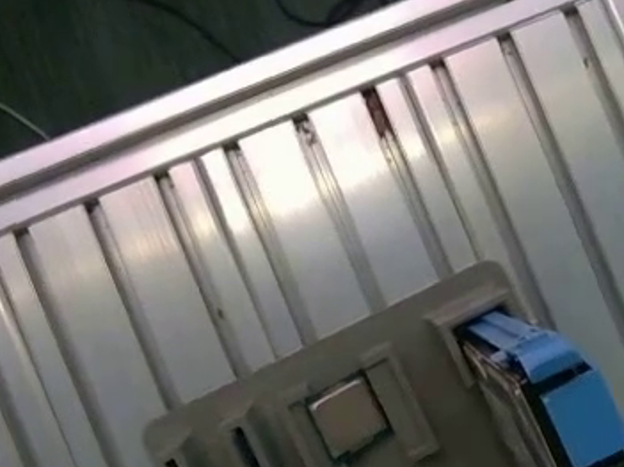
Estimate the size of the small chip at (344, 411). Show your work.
True size ≈ 3.3 cm
Opposite edges: (332, 387), (362, 446)
Size in pixels = √((362 − 332)² + (446 − 387)²) = 66 px
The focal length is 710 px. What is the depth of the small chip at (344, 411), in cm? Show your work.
Depth = focal length × true size ÷ size in pixels = 710 × 3.3 ÷ 66 = 35.5 cm
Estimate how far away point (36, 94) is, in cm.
120.2
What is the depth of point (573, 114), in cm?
38.6
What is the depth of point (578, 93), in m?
0.386
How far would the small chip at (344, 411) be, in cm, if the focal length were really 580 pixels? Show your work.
Depth = focal length × true size ÷ size in pixels = 580 × 3.3 ÷ 66 = 29.0 cm
